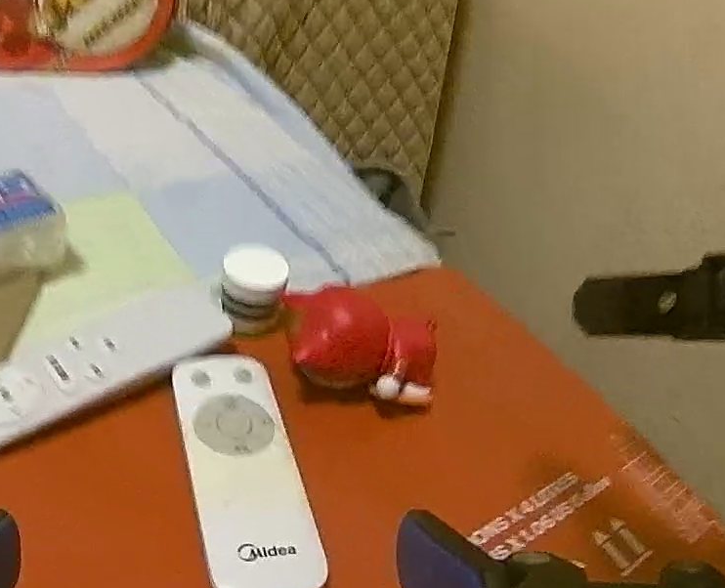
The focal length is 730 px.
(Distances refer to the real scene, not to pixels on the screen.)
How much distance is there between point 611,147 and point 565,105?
8.1cm

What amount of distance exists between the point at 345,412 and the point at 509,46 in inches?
28.40

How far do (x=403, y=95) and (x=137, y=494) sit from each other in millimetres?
716

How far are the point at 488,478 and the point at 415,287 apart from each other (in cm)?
13.2

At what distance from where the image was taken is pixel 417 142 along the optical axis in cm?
93.8

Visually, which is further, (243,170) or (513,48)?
(513,48)

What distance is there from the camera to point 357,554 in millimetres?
261

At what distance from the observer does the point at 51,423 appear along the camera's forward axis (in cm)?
26.1

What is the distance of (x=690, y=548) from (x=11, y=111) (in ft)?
1.64

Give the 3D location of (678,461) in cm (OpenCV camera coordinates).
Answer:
(41.2, 20.2, 85.6)

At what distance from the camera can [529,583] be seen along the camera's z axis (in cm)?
9.2

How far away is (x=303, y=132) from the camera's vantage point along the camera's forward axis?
556 millimetres

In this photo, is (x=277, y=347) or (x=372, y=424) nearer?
(x=372, y=424)

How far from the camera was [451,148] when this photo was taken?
1018mm

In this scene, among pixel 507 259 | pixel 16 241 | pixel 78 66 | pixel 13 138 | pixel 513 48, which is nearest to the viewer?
pixel 16 241

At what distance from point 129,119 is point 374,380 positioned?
28.7 centimetres

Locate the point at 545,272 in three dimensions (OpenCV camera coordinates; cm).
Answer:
(24.6, -3.1, 95.7)

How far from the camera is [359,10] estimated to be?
2.551ft

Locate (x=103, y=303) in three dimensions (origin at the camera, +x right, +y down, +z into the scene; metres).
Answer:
(-0.124, 0.004, 0.335)

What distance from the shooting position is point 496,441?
32.7 cm

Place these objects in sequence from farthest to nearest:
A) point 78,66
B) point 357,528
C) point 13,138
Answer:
1. point 78,66
2. point 13,138
3. point 357,528

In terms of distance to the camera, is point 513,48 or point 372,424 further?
point 513,48

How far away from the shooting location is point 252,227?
0.41 meters
